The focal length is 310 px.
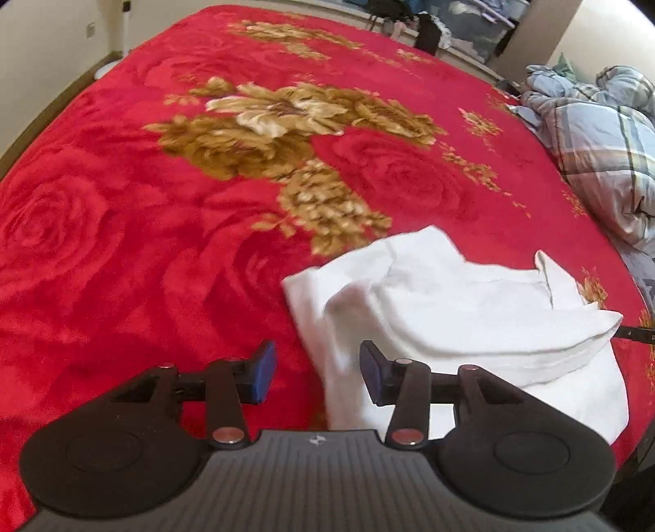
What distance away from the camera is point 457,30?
4.740 feet

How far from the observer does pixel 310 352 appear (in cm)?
20.1

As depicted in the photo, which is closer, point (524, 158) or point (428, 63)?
point (524, 158)

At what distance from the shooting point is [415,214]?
342 mm

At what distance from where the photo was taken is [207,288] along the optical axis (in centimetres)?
21.4

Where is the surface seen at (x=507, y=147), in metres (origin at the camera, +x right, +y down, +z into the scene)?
(0.523, -0.350, 0.685)

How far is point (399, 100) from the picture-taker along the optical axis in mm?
575

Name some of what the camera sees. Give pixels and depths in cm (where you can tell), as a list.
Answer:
- bundled plaid quilt [602,135]
- shelf [475,24]
- small white garment [458,310]
- red flowered blanket [122,245]: 20.9 cm

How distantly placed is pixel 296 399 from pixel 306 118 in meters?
0.374

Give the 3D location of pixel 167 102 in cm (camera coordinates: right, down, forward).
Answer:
(-21.7, -24.2, 34.5)

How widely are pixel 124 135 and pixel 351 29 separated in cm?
121.1

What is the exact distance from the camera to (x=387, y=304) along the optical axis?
0.176 meters

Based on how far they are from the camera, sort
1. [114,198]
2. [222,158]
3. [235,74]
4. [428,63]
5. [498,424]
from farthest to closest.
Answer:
[428,63] → [235,74] → [222,158] → [114,198] → [498,424]

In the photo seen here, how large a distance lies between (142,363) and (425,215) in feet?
1.072

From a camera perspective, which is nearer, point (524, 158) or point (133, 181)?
point (133, 181)

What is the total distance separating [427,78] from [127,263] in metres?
1.027

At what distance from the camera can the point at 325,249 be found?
0.884 feet

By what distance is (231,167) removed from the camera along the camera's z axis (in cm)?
29.7
